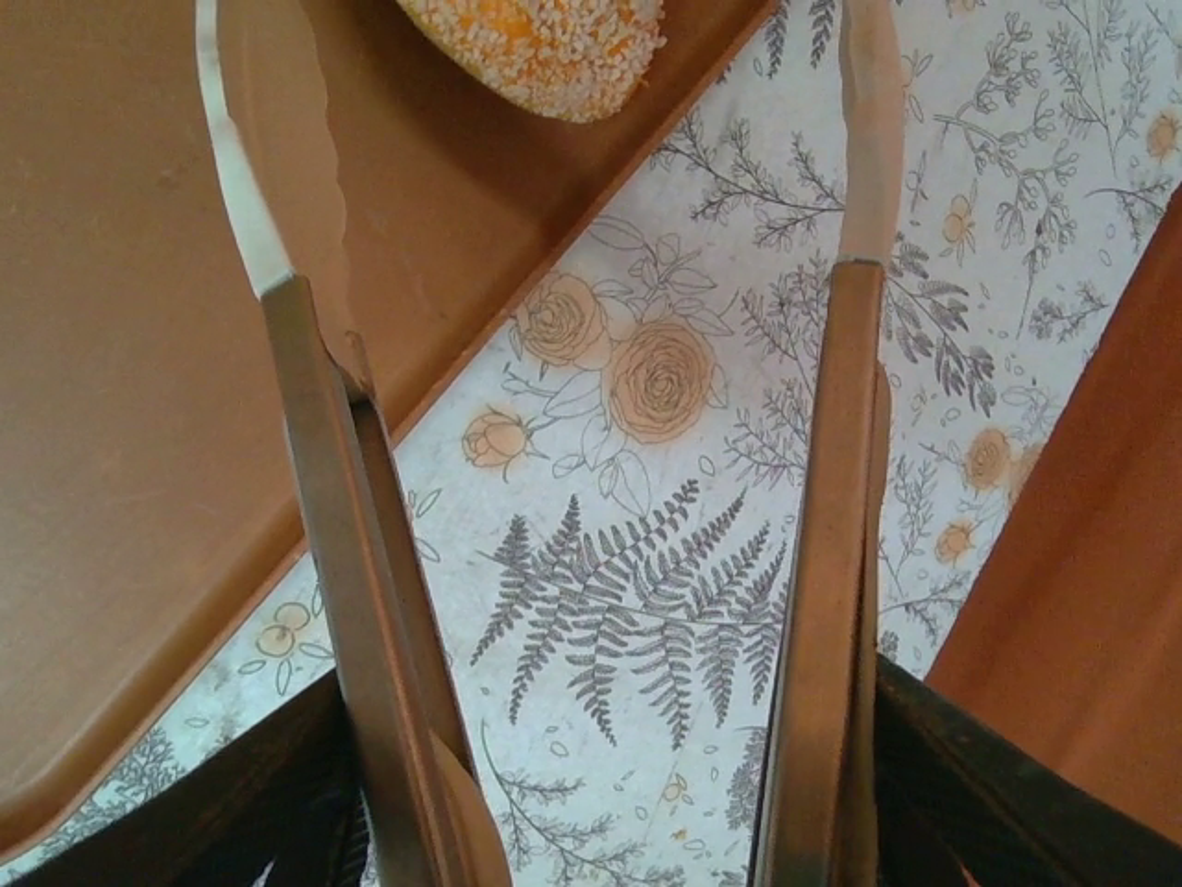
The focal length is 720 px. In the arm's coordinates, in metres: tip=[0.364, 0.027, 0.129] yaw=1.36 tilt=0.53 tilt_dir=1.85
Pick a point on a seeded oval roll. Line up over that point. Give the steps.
Seeded oval roll: pixel (567, 60)
Going straight down, the gripper lands at: (608, 691)
Offset right in the picture ≈ 0.033 m (measured in the arm's xy plane; from this camera angle, the point appears left of the landing spot)
Offset up in the picture ≈ 0.100 m
Picture right, in the arm's axes = (cos(yaw), sin(yaw)) = (cos(1.36), sin(1.36)) = (0.209, 0.978)
Picture up, in the arm's axes = (-sin(yaw), cos(yaw)) = (-0.978, 0.209)
Move = offset right * picture right + offset up * picture up = 0.033 * (0.209, 0.978) + 0.100 * (-0.978, 0.209) = (-0.091, 0.053) m
Goal = tip + move = (0.364, 0.027) + (-0.091, 0.053) = (0.273, 0.080) m
Length of the move = sqrt((-0.091)^2 + 0.053^2) = 0.105 m
Lined up to begin with (within 0.02 m)? 0.105 >= 0.02, so no
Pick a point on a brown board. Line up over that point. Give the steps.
Brown board: pixel (150, 518)
Going straight down, the gripper lands at: (608, 691)
Offset right in the picture ≈ -0.062 m
Offset up in the picture ≈ 0.001 m
Picture right, in the arm's axes = (cos(yaw), sin(yaw)) = (cos(1.36), sin(1.36)) = (0.209, 0.978)
Picture up, in the arm's axes = (-sin(yaw), cos(yaw)) = (-0.978, 0.209)
Move = offset right * picture right + offset up * picture up = -0.062 * (0.209, 0.978) + 0.001 * (-0.978, 0.209) = (-0.014, -0.060) m
Goal = tip + move = (0.364, 0.027) + (-0.014, -0.060) = (0.350, -0.033) m
Length of the move = sqrt((-0.014)^2 + (-0.060)^2) = 0.062 m
Lined up to begin with (within 0.02 m)? 0.062 >= 0.02, so no
